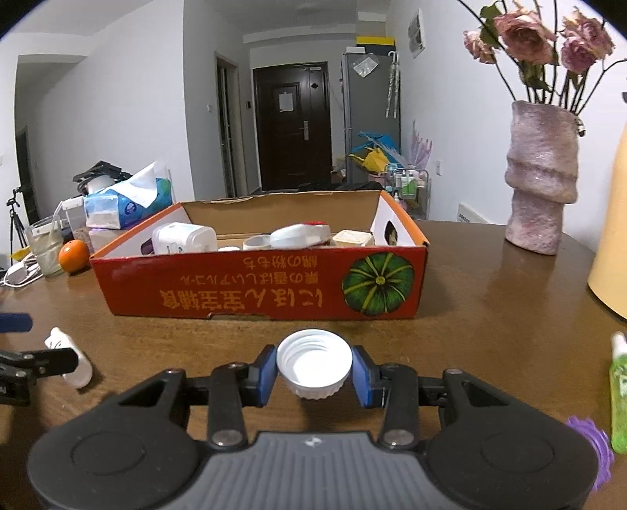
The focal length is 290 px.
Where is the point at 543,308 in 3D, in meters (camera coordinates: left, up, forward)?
(-0.247, -0.028, 0.243)

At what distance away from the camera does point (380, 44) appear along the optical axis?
2.134m

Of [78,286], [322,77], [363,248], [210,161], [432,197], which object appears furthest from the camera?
[322,77]

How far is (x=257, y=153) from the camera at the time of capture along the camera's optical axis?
427.6 centimetres

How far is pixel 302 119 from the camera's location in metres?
3.992

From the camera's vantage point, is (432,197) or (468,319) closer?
(468,319)

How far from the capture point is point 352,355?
0.136 meters

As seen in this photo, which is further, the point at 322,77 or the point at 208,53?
the point at 322,77

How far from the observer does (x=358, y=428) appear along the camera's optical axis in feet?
0.515

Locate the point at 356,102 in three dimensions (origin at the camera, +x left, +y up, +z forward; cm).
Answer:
(-40.4, 173.1, 240.3)

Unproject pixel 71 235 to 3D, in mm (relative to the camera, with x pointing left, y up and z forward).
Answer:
(495, 96, 436)

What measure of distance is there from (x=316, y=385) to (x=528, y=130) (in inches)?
17.69

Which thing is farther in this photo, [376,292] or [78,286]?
[78,286]

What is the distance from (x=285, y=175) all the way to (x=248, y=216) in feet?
14.205

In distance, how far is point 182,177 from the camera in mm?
2401

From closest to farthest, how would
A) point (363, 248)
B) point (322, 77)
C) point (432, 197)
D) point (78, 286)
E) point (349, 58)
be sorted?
1. point (363, 248)
2. point (78, 286)
3. point (432, 197)
4. point (349, 58)
5. point (322, 77)

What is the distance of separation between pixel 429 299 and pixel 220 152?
340.0 centimetres

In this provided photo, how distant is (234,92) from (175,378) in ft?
13.940

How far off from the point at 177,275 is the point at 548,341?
33.9 centimetres

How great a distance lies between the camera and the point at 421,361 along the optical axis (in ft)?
0.661

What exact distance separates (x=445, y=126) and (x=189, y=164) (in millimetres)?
2142

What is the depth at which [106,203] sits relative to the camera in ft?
1.137

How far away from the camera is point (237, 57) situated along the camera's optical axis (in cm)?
309.5
